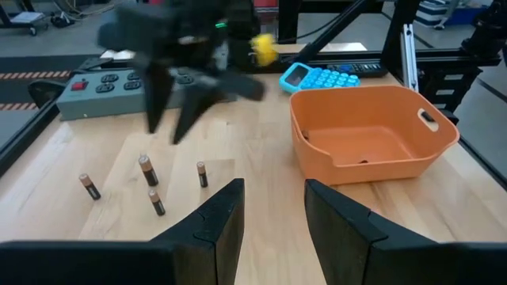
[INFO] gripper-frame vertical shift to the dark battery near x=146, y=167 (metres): 0.088 down
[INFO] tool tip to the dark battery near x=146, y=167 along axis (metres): 0.211
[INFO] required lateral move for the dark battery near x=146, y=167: left
